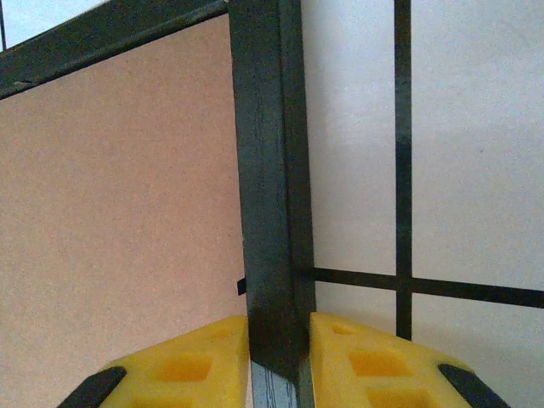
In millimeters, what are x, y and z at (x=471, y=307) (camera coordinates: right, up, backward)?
(48, -24, -80)

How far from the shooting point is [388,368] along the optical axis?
7.1cm

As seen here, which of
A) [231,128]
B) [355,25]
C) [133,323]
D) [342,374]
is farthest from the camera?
[133,323]

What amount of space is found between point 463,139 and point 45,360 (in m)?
0.23

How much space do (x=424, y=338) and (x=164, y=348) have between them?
0.06 m

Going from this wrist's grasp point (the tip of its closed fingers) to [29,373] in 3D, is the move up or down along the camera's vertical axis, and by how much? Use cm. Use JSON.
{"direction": "down", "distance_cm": 6.4}

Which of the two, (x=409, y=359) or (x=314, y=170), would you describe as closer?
(x=409, y=359)

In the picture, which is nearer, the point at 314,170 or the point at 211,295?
the point at 314,170

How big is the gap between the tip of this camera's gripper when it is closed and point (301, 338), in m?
0.007

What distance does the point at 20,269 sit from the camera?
19.6cm

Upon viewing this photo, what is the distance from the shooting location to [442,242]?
0.269ft

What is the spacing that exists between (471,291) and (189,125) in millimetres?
102

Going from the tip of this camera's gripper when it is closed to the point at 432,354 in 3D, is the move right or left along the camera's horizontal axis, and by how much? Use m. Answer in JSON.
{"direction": "right", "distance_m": 0.030}

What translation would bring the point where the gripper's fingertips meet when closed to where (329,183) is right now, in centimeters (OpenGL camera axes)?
(1.4, 4.1, -0.2)

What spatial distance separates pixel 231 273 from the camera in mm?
120

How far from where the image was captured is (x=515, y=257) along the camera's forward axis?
7.5cm

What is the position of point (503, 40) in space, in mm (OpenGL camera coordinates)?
(51, 36, -73)

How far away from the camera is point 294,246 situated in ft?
0.30

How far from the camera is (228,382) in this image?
6.0cm

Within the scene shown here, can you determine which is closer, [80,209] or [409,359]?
[409,359]

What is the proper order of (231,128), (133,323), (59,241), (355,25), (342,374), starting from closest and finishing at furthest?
(342,374)
(355,25)
(231,128)
(133,323)
(59,241)

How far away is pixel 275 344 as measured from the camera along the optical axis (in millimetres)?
94

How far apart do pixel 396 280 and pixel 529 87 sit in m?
0.05

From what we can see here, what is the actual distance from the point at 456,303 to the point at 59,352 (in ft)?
0.65

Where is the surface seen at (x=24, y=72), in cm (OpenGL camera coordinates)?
(-12.2, 6.6, -16.4)

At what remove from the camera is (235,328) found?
0.261ft

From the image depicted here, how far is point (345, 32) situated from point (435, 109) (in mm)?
32
